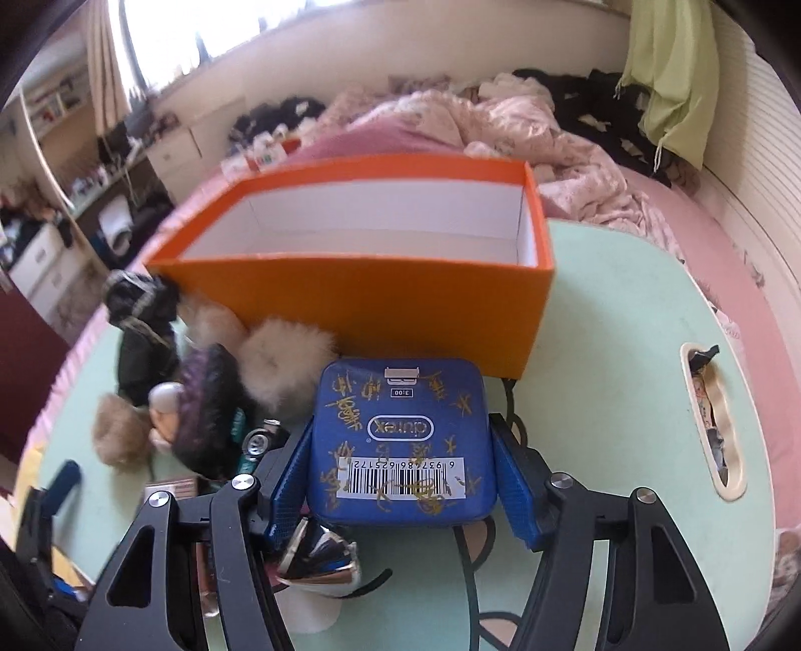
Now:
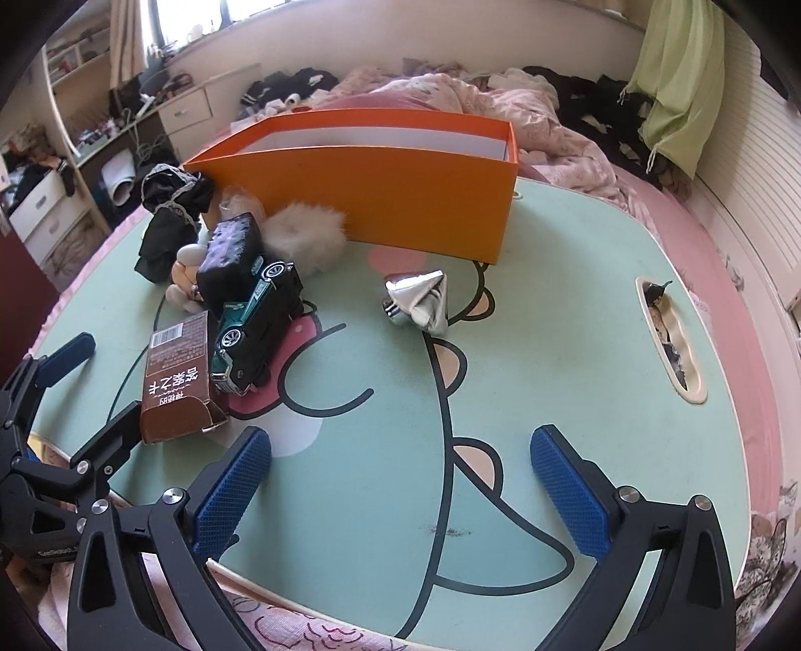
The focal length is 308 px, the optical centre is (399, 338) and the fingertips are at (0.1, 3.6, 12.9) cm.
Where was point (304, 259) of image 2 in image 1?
[291, 408]
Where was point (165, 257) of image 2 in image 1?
[140, 384]
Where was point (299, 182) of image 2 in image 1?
[272, 289]
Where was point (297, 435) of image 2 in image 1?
[316, 616]
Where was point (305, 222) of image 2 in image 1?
[285, 352]
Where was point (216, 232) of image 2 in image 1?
[184, 374]
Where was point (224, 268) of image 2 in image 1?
[198, 447]
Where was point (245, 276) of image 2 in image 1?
[224, 450]
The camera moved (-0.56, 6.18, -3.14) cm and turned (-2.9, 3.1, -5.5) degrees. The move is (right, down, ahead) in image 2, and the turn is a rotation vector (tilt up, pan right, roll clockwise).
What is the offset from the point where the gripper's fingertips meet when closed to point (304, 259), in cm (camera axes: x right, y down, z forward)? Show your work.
Match in image 1: (291, 408)
Lens distortion: small
With the camera's turn undone = (291, 408) rotated by (2.9, -3.1, 5.5) degrees = (267, 382)
Parallax in y = 382 − 259 = 123 px
Pixels from centre = 382 − 338 = 44 px
Depth = (focal length × move down − pixels from centre × move ahead) / parallax = (308 × 6.18 − 44 × (-3.14)) / 123 = (1903.44 − (-138.16)) / 123 = 2041.6 / 123 = 16.6 cm
Right of the camera ≈ -5.4 cm
Down from the camera ≈ -4.5 cm
Offset = (right, down, depth) − fingertips = (-5.4, -4.5, 16.6) − (0.1, 3.6, 12.9) = (-5.5, -8.1, 3.7) cm
Between the fingers? no
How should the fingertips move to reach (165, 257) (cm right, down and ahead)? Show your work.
Match in image 1: (140, 384)
Lens distortion: too large to triangulate
Depth ≈ 16.2 cm
Right of the camera ≈ -16.2 cm
Down from the camera ≈ -5.6 cm
Offset = (right, down, depth) − fingertips = (-16.2, -5.6, 16.2) − (0.1, 3.6, 12.9) = (-16.3, -9.2, 3.3) cm
Between the fingers? no
